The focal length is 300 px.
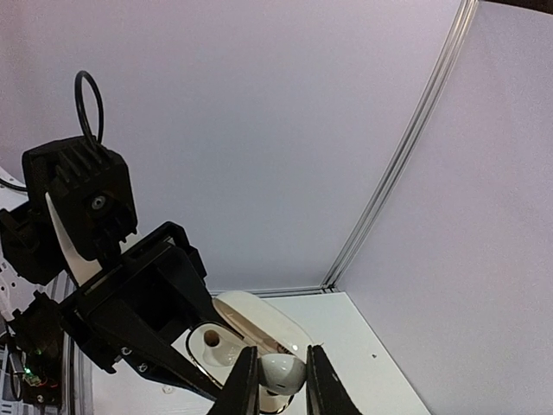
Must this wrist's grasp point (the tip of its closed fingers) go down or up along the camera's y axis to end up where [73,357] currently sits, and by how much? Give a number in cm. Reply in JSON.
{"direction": "down", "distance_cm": 21.7}

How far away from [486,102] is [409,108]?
0.669 ft

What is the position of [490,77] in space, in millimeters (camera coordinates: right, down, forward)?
(489, -297, 510)

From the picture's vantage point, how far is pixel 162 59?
1.348ft

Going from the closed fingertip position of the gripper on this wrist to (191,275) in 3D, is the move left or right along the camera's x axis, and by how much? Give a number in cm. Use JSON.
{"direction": "left", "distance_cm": 4.8}

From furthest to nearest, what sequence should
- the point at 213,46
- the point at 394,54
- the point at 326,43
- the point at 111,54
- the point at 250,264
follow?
the point at 250,264
the point at 394,54
the point at 326,43
the point at 213,46
the point at 111,54

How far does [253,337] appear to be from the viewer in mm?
116

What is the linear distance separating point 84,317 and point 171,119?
1.356 ft

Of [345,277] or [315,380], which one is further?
[345,277]

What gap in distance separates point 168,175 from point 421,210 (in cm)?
58.2

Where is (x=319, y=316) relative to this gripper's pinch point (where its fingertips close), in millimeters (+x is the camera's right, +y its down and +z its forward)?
(108, 238, 644)

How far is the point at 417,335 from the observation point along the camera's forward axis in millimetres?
628

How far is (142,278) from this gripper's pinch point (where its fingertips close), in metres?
0.10

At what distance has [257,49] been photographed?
46.3cm

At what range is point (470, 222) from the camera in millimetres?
552

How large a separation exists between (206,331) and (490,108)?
70.1 cm

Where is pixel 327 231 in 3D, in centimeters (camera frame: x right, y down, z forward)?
(13.4, 6.6, 79.1)

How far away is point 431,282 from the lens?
0.62 meters

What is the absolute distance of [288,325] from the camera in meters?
0.11

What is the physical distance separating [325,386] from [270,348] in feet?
0.16

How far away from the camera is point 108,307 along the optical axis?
0.430 feet

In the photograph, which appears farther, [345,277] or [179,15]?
[345,277]

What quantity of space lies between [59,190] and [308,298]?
76.2cm

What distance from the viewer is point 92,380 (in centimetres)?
37.5

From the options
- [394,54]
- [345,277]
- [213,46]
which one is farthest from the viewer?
[345,277]

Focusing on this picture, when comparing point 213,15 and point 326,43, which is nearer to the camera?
point 213,15

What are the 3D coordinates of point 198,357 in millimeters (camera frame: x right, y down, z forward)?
(-34, 65, 112)
